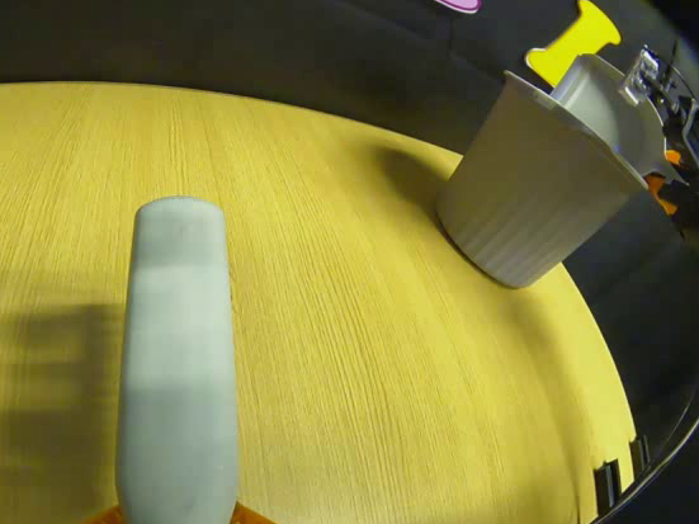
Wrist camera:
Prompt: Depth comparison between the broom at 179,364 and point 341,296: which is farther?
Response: Point 341,296

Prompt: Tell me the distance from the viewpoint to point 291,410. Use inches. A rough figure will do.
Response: About 10 in

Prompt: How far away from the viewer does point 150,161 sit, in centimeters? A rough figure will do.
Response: About 38 cm

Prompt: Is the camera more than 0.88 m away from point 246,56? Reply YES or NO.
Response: NO

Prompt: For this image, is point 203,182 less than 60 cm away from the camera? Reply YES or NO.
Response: YES

